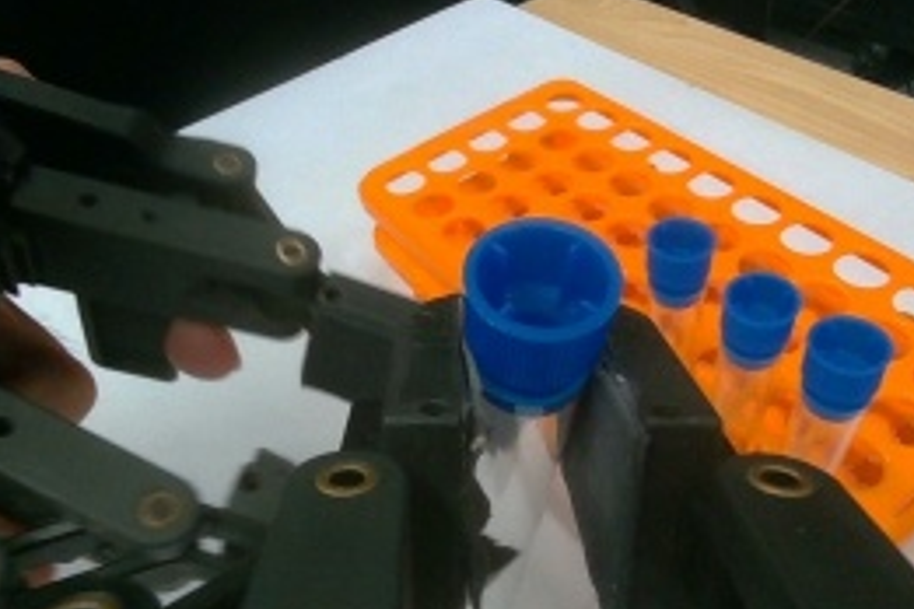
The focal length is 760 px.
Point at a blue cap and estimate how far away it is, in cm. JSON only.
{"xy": [544, 281], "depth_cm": 7.4}
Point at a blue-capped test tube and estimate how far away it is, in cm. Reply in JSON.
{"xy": [761, 295], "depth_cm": 16.7}
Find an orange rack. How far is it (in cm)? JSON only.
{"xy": [562, 155], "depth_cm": 32.7}
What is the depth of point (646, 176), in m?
0.310
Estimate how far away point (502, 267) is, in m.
0.073
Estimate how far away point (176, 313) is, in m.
0.143
